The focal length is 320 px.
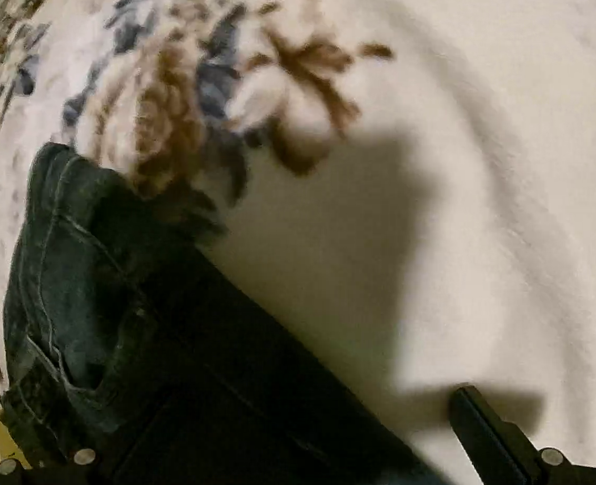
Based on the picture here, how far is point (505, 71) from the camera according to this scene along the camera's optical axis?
0.107 m

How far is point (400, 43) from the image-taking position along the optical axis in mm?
122

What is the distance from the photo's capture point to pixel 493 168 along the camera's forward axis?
4.22 inches

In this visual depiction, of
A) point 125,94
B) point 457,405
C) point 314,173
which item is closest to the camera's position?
point 457,405

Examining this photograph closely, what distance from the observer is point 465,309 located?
0.354 ft

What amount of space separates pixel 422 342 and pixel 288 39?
0.150 meters

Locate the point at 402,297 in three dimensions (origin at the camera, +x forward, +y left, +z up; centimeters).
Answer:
(11.5, -3.9, -2.0)

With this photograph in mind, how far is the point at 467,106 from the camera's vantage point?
4.40 inches

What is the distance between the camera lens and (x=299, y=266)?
128 millimetres

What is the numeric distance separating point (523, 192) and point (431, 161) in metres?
0.039

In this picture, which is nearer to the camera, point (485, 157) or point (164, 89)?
point (485, 157)

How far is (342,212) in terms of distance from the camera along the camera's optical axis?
0.125 meters

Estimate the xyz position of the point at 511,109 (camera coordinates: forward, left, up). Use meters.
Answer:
(0.106, -0.086, 0.060)

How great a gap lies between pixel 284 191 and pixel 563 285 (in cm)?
11.9

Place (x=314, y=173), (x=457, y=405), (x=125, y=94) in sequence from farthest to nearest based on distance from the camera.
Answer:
(x=125, y=94) > (x=314, y=173) > (x=457, y=405)

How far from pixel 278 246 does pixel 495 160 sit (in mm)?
94

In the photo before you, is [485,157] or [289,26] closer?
[485,157]

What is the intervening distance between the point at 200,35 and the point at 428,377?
8.21 inches

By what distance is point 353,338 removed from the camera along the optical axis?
0.120m

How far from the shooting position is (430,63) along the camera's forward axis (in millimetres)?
117

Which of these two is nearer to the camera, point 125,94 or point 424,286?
point 424,286

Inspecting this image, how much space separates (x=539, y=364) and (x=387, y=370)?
64mm

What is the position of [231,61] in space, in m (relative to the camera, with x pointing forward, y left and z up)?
(0.147, 0.035, 0.094)
